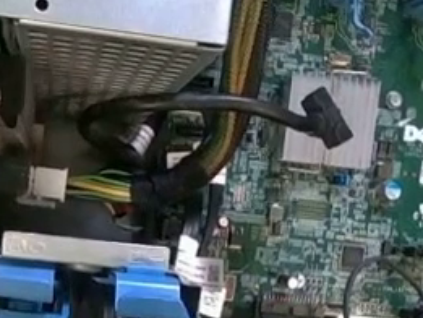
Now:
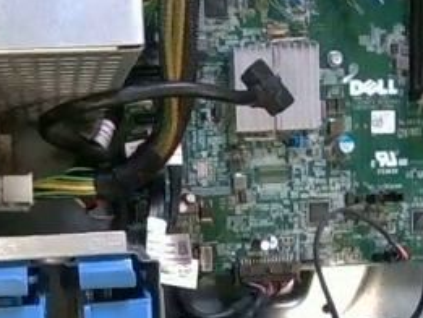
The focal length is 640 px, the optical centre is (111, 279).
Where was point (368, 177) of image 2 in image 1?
[409, 229]
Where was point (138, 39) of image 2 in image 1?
[221, 38]
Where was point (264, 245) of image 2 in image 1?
[292, 283]
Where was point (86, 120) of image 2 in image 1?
[126, 123]
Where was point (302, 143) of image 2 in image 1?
[347, 182]
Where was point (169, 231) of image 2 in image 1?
[200, 253]
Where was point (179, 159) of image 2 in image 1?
[222, 179]
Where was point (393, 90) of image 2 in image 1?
out of view
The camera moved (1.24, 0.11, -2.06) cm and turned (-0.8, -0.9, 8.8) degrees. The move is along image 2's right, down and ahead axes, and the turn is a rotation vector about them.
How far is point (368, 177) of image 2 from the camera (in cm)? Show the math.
Same point in image 1: (409, 229)
Lens distortion: small
Corrected for the turn = (409, 229) rotated by (0.8, 0.9, -8.8) degrees = (410, 173)
Shift in x = 410 − 368 = 42 px
Pixels from centre = 410 − 111 = 299 px
Depth = (focal length × move right − pixels from centre × move ahead) ÷ shift = (640 × 1.24 − 299 × (-2.06)) ÷ 42 = (793.6 − (-615.94)) ÷ 42 = 1409.54 ÷ 42 = 33.6 cm
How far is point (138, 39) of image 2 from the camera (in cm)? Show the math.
Same point in image 1: (221, 38)
Lens distortion: small
Corrected for the turn = (221, 38) rotated by (0.8, 0.9, -8.8) degrees = (193, 12)
Shift in x = 193 − 138 = 55 px
Pixels from centre = 193 − 111 = 82 px
Depth = (focal length × move right − pixels from centre × move ahead) ÷ shift = (640 × 1.24 − 82 × (-2.06)) ÷ 55 = (793.6 − (-168.92)) ÷ 55 = 962.52 ÷ 55 = 17.5 cm
